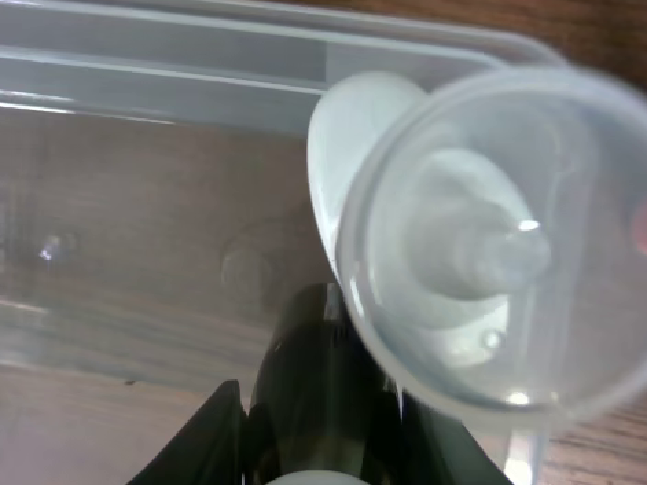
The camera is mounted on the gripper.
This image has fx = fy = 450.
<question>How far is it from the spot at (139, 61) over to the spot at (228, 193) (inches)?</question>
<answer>Approx. 2.5 inches.</answer>
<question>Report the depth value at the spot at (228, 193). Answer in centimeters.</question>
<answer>Approx. 18.2 centimeters.</answer>
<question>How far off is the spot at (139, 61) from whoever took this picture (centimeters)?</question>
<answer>Approx. 17.7 centimeters.</answer>
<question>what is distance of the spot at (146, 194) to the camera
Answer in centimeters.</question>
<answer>Approx. 18.2 centimeters.</answer>
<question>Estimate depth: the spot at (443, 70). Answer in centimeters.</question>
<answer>Approx. 17.3 centimeters.</answer>
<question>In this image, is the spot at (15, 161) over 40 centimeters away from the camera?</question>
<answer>No.</answer>
